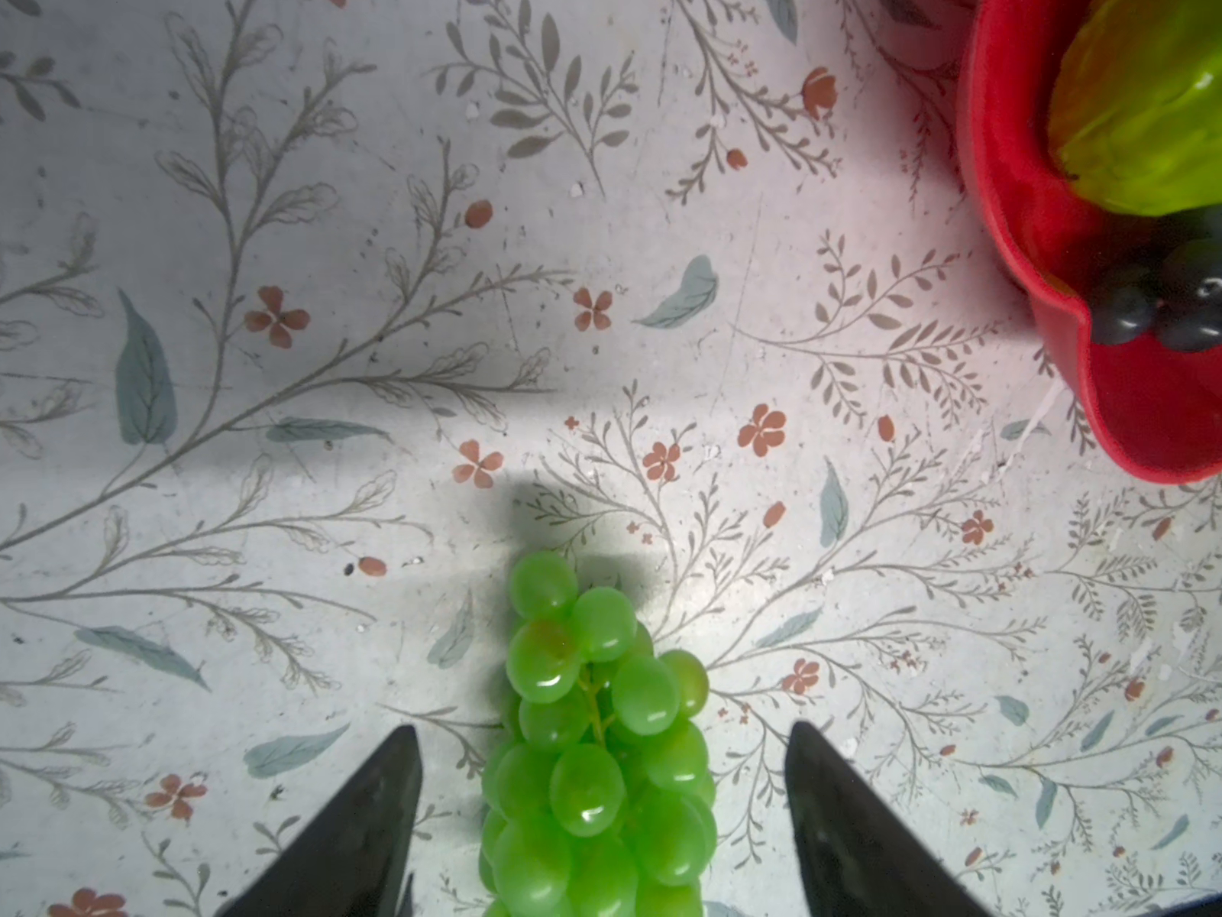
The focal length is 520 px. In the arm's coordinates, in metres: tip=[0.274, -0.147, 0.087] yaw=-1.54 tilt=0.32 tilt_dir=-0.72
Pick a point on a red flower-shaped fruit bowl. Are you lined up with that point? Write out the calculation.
Red flower-shaped fruit bowl: at (1182, 412)
Where the gripper would land: (563, 645)
Gap right in the image ≈ 0.198 m
Gap up in the image ≈ 0.047 m
Image right, in the arm's axes = (cos(yaw), sin(yaw)) = (cos(-1.54), sin(-1.54)) = (0.031, -1.000)
Image up, in the arm's axes = (-sin(yaw), cos(yaw)) = (1.000, 0.031)
Move = gap right × image right + gap up × image up = 0.198 × (0.031, -1.000) + 0.047 × (1.000, 0.031) = (0.053, -0.197) m
Goal = tip + move = (0.274, -0.147) + (0.053, -0.197) = (0.327, -0.344) m
Distance to move = √(0.053² + (-0.197)²) = 0.204 m
Lined up (within 0.02 m)? 0.204 ≥ 0.02, so no
